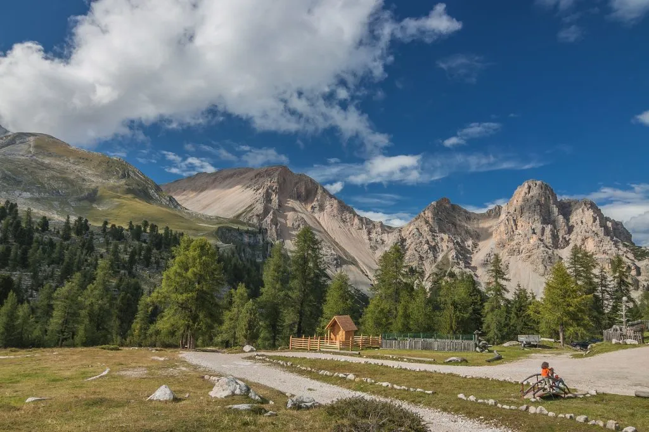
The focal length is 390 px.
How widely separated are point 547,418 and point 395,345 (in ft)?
119

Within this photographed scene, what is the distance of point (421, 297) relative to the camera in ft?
213

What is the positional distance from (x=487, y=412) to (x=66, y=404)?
50.9 feet

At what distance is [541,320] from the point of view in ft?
192

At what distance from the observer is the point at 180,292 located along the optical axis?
48.2 meters

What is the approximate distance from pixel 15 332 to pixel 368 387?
7046cm

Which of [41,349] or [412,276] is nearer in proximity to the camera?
[41,349]

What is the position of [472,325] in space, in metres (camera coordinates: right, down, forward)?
(26.90, 19.93, 71.25)

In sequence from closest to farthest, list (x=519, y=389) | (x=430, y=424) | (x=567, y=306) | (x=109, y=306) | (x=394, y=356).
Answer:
1. (x=430, y=424)
2. (x=519, y=389)
3. (x=394, y=356)
4. (x=567, y=306)
5. (x=109, y=306)

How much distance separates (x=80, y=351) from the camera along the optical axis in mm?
40219

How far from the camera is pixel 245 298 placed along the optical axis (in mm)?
79438

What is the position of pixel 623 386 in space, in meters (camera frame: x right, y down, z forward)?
(14.76, 8.42, 19.36)

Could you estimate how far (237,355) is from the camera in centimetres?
4334

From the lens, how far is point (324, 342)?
168 feet

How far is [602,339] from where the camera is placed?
63.7m

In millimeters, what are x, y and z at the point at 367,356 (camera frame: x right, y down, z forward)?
(4235, 13867, 38812)

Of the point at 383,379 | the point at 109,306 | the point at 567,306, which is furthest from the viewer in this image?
the point at 109,306

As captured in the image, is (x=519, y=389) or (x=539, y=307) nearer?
(x=519, y=389)

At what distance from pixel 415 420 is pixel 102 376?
63.8 ft

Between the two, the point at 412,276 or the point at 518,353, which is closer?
the point at 518,353

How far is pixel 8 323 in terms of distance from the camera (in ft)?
212

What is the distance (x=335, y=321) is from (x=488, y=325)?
1369 inches

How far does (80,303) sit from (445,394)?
7012 cm
